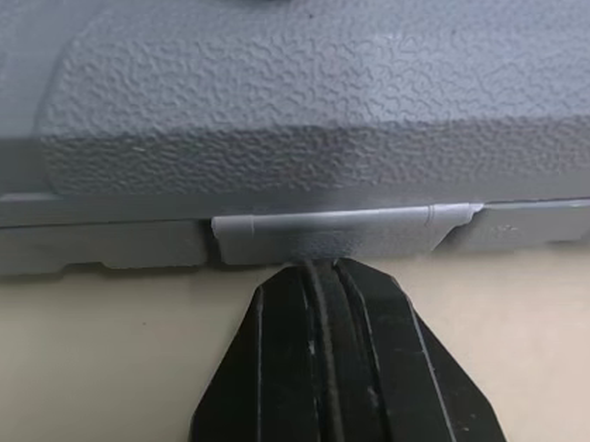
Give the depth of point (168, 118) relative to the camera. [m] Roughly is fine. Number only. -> 0.06
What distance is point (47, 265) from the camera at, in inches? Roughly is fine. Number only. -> 4
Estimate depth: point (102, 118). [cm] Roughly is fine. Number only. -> 6
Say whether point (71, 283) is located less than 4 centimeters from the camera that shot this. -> nope
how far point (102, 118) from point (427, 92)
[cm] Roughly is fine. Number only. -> 4
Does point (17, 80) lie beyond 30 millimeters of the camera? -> yep
